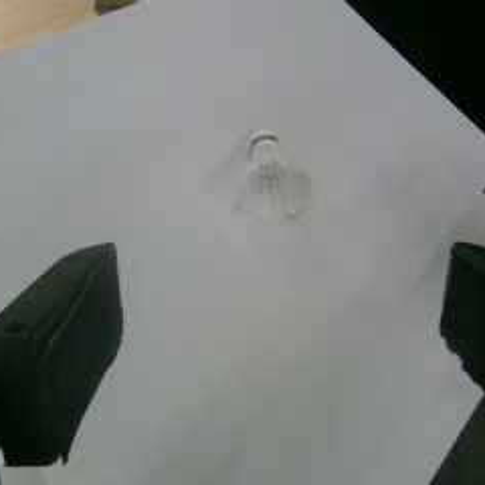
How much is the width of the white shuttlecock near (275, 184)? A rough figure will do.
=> 5 cm
